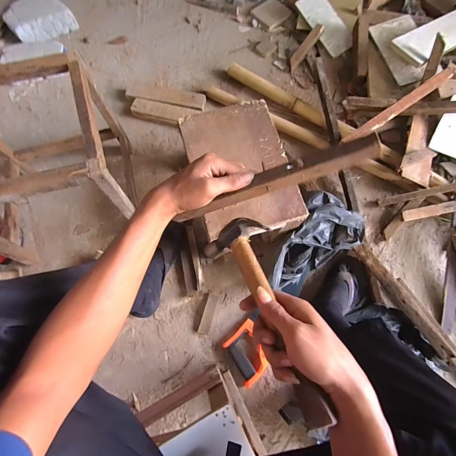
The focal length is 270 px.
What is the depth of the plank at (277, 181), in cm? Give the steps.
Opposite edges: (173, 218), (381, 148)
Physical size ≈ 29.3 cm
Size in the image = √((381 − 173)² + (218 − 148)²) = 219 px
Distance from the camera = focal length × physical size / size in the image = 270 × 29.3 / 219 = 36.1 cm
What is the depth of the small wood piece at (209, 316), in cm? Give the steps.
Opposite edges: (214, 293), (202, 334)
Physical size ≈ 11.9 cm
Size in the image = √((214 − 202)² + (334 − 293)²) = 43 px
Distance from the camera = focal length × physical size / size in the image = 270 × 11.9 / 43 = 74.7 cm
